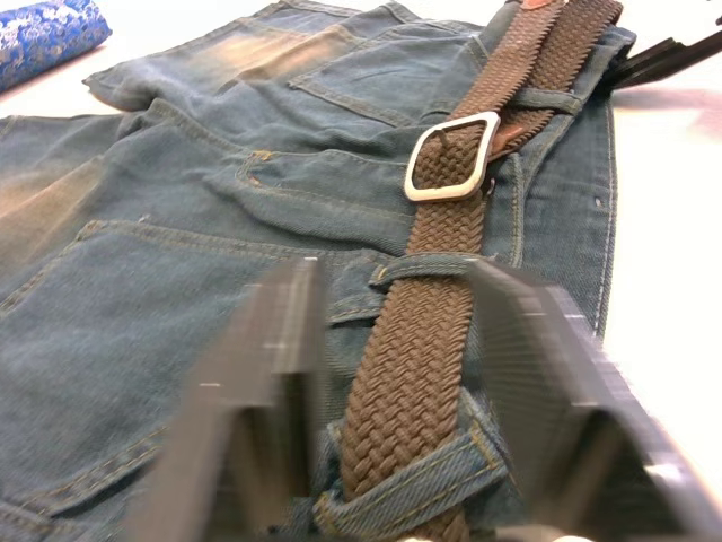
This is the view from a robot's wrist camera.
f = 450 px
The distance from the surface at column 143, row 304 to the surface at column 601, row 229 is 22 cm.
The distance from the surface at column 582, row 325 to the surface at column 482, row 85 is 21 cm.
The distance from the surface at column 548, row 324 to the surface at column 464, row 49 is 31 cm.
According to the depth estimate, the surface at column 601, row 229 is 20 cm from the camera.
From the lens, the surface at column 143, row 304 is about 21 cm away.
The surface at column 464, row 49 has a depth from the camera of 33 cm.
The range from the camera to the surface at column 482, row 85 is 25 cm.
